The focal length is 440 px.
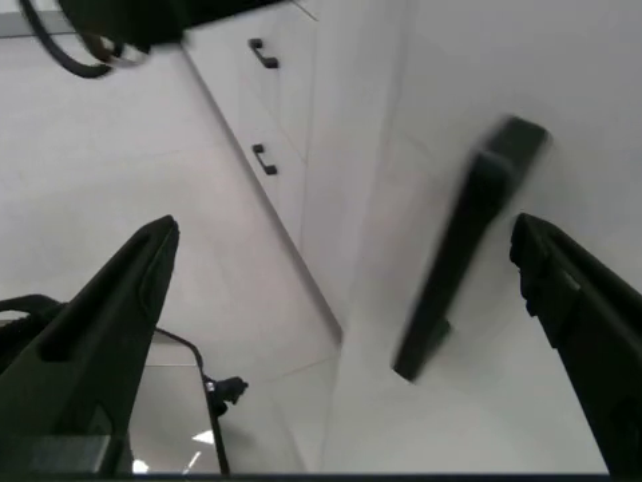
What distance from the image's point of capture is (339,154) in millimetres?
718

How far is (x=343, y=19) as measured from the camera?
597mm

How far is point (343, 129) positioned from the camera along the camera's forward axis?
0.674 meters

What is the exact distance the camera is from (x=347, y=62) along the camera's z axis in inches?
24.10

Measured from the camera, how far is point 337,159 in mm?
730

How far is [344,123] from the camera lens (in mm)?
664

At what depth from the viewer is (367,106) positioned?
573mm

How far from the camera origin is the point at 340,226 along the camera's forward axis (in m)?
0.783

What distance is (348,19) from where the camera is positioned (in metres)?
0.581
